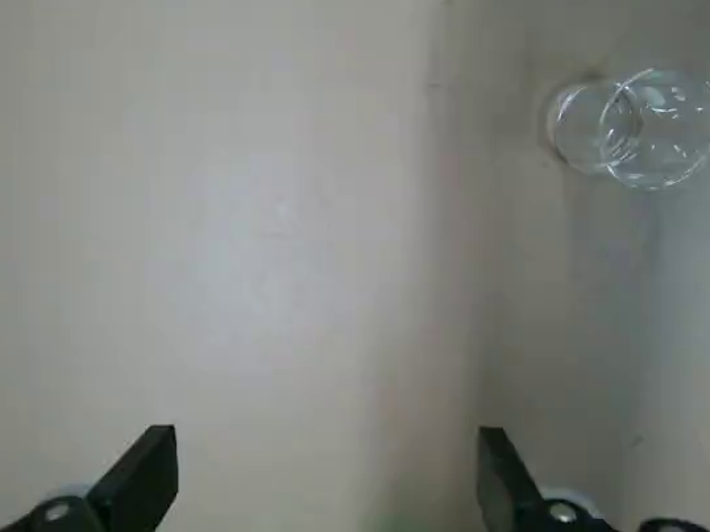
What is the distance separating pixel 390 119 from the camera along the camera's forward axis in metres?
0.507

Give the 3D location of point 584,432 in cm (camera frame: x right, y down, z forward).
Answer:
(27.3, 19.9, 60.3)

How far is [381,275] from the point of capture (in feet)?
1.816

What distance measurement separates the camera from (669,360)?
22.63 inches

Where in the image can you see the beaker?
(639, 129)

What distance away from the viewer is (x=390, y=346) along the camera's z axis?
576 millimetres

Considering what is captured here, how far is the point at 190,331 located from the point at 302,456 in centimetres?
20.4

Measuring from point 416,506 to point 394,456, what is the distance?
8.0 cm

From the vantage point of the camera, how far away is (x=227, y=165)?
0.523 metres

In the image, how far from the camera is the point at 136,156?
52.3cm

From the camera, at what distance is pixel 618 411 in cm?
59.4

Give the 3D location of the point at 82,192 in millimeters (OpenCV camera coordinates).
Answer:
(-286, -77, 534)

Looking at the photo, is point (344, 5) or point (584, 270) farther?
point (584, 270)

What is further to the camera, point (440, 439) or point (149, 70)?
point (440, 439)

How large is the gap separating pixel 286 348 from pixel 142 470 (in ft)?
1.522

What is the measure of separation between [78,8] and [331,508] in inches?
24.40

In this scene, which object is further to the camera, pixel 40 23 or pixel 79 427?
pixel 79 427

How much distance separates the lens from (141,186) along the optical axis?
53.1cm
